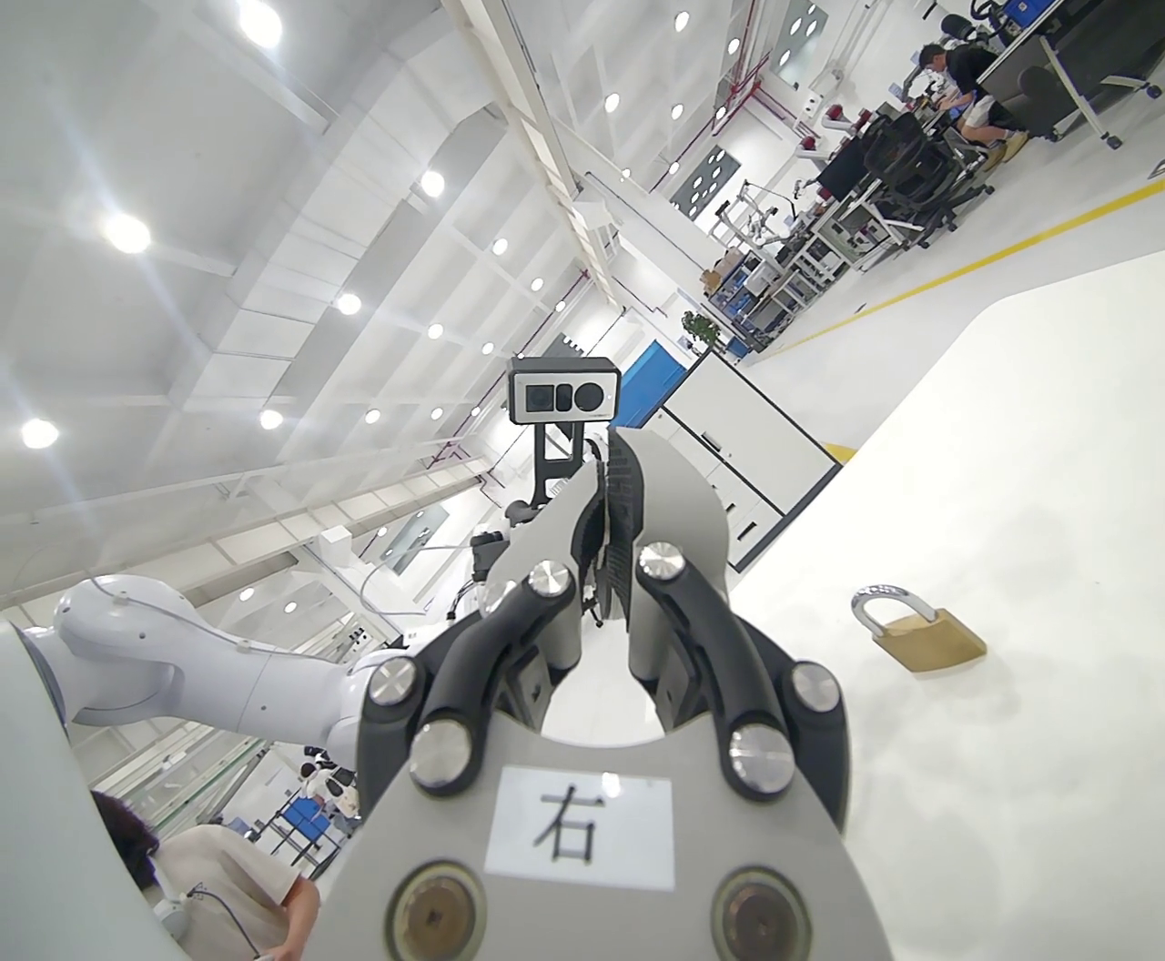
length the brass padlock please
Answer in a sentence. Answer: I make the brass padlock about 6.5cm.
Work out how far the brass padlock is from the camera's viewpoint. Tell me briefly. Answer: Around 22.5cm.
